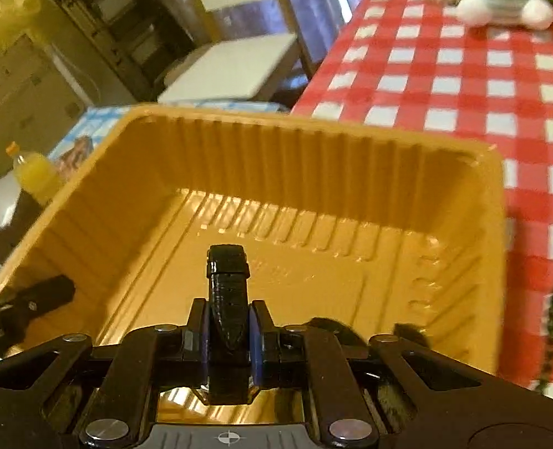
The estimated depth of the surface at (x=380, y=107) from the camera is 367 mm.
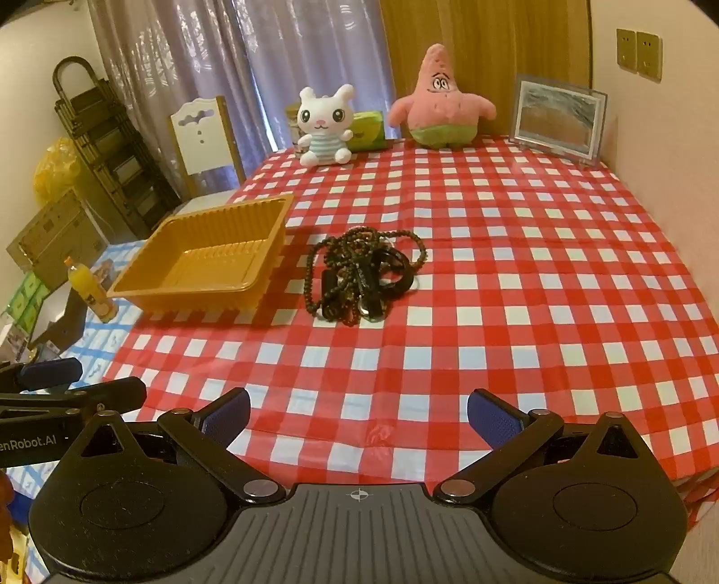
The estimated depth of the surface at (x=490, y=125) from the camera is 701 mm.
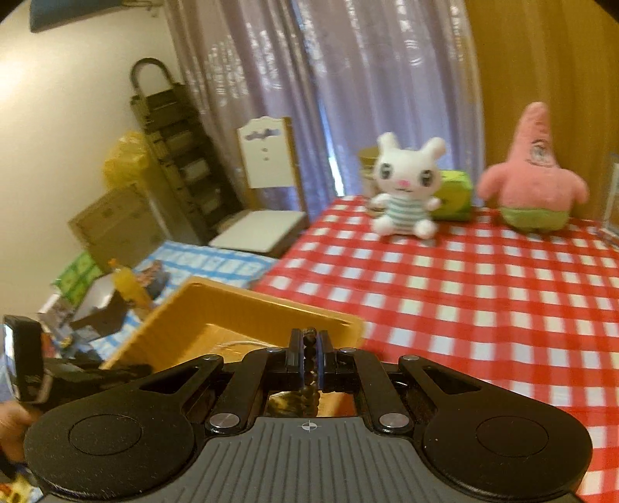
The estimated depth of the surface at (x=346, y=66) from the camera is 1231 mm.
